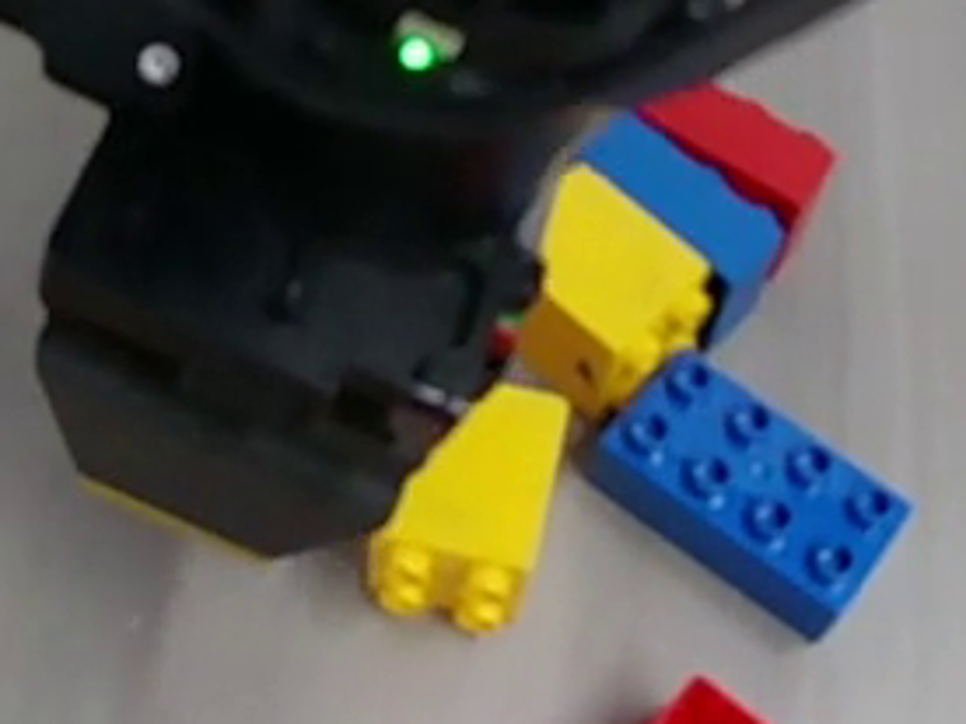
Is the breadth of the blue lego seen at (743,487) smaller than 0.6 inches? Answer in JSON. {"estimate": false}
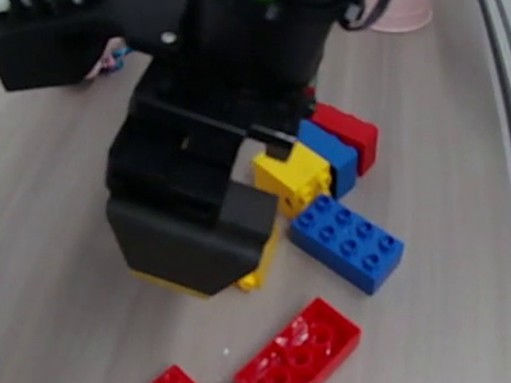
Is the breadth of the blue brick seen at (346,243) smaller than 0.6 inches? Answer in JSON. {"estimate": false}
